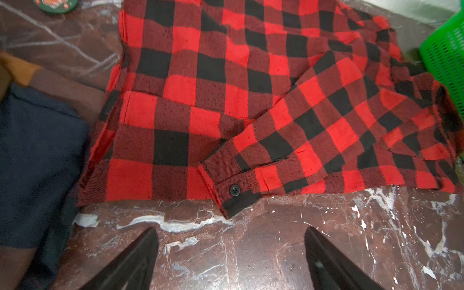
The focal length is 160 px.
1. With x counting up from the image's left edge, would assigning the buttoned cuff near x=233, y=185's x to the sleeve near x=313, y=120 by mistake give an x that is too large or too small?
too small
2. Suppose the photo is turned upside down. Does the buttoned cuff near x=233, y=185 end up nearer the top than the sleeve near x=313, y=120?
yes
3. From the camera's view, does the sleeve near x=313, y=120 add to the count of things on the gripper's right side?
yes
